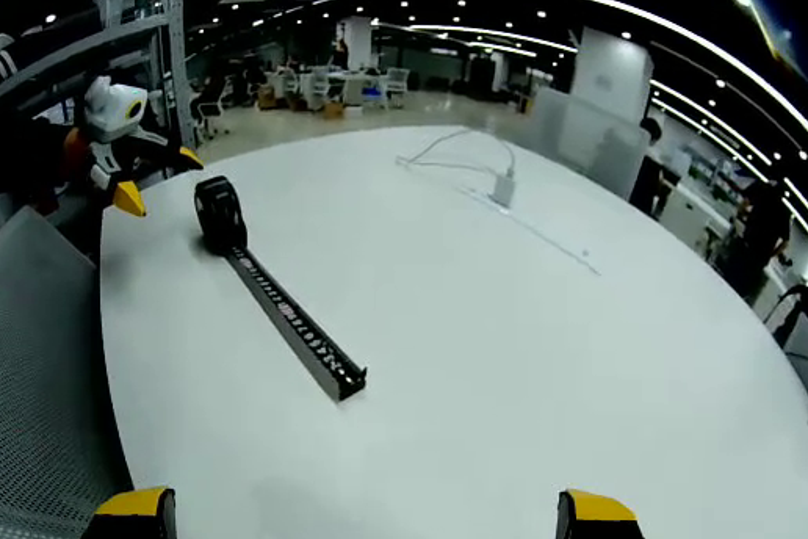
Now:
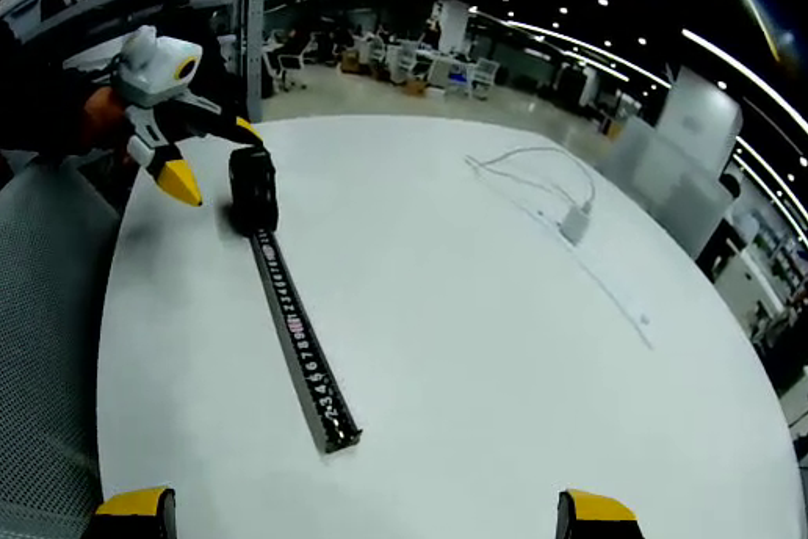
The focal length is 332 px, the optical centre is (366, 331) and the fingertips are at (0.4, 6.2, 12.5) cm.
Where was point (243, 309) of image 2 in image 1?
[234, 317]
